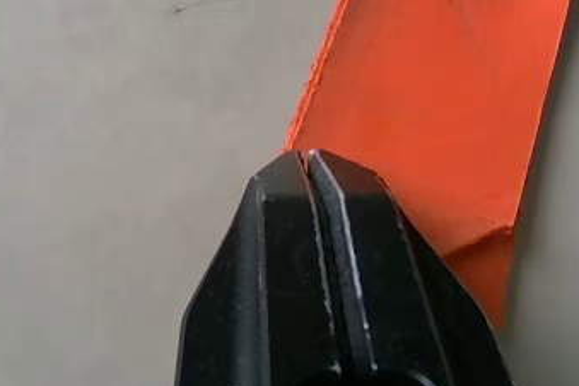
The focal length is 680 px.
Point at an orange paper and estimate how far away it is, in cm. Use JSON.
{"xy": [434, 65], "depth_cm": 11.2}
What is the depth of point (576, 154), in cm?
10.5
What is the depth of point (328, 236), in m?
0.074
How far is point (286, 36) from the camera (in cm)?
11.7
